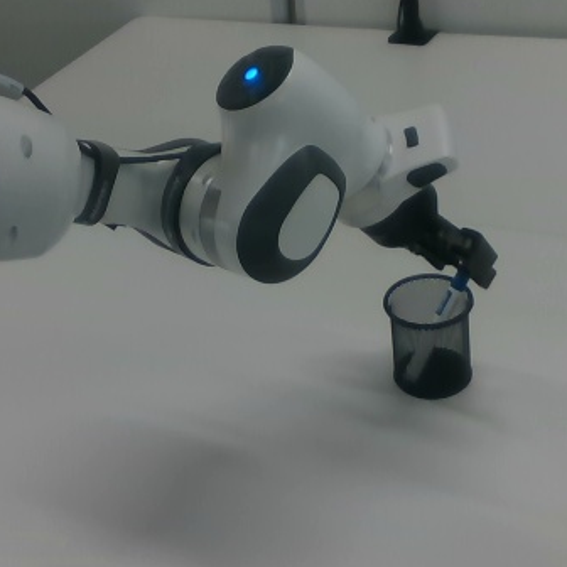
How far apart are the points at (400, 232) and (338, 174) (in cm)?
12.4
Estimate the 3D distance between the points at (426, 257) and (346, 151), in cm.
24.7
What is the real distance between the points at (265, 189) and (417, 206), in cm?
18.1
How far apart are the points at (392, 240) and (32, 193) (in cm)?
38.7
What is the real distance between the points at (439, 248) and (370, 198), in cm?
12.3
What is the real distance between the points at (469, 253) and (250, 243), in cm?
23.7
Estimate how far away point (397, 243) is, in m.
0.918
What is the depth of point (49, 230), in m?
0.645
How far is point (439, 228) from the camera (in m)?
0.922
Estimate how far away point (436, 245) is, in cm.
93.7
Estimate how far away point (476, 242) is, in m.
0.913
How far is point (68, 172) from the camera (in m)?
0.643
